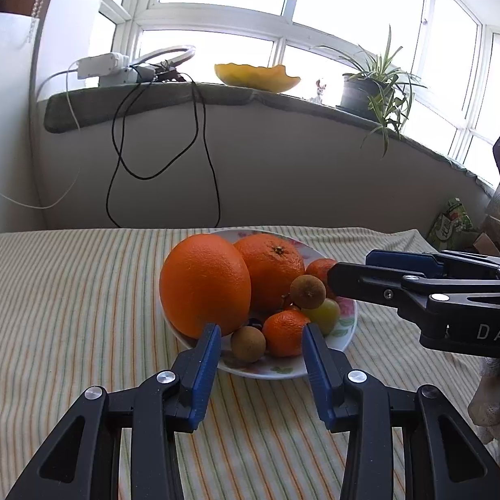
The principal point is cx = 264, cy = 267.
Q1. position of the potted plant wrt camera, x right, y down, z forward, units millimeters?
A1. (249, -368, 399)

